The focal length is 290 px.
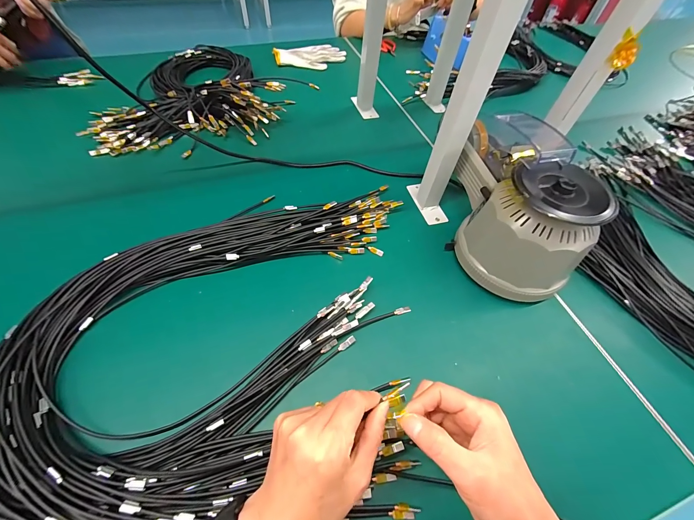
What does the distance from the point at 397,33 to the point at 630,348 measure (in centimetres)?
108.2

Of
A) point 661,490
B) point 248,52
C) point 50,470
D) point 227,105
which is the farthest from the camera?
point 248,52

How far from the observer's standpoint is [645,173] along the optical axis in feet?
1.999

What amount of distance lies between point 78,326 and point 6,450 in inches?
5.22

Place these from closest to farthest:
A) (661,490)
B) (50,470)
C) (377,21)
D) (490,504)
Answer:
(490,504) → (50,470) → (661,490) → (377,21)

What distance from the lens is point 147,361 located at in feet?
1.199

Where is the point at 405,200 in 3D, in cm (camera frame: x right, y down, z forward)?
(10.5, -10.6, 52.9)

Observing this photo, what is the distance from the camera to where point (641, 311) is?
412 millimetres

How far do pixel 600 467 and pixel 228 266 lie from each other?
50.3 centimetres

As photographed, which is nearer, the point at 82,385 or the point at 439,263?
the point at 82,385

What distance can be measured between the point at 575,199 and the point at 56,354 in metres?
0.633

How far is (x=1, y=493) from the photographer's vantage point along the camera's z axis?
0.260 meters

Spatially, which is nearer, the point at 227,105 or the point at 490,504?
the point at 490,504

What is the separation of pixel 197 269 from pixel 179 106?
1.374 feet

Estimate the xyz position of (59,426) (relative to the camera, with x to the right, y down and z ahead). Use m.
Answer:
(-0.296, 0.172, 0.303)

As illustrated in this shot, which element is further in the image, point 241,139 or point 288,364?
point 241,139

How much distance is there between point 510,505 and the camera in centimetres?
18.5

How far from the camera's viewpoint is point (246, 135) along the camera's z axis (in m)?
0.608

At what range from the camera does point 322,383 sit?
0.350m

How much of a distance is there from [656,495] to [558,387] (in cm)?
11.6

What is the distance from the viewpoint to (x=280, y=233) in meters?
0.433

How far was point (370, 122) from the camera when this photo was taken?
69.4 cm

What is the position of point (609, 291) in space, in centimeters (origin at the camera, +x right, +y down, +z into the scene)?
(38.7, 4.6, 43.5)
